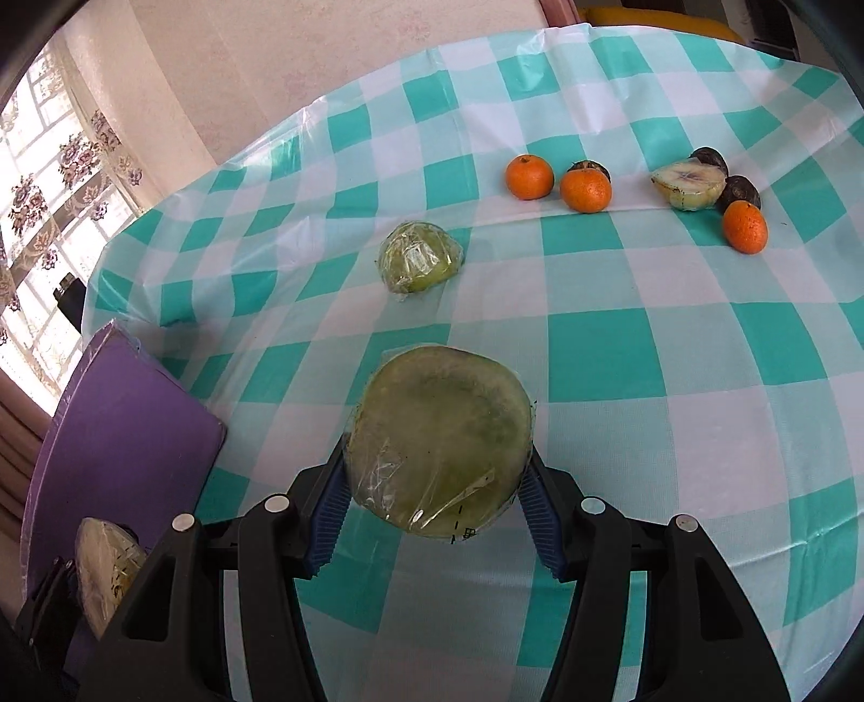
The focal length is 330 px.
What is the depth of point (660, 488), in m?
0.101
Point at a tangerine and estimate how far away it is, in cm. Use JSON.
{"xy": [529, 176], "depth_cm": 24.6}
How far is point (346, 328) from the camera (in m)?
0.237
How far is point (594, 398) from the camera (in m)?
0.137
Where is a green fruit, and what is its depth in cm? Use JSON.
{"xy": [418, 257], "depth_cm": 21.4}
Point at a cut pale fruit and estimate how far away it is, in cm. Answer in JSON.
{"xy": [439, 444], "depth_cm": 9.6}
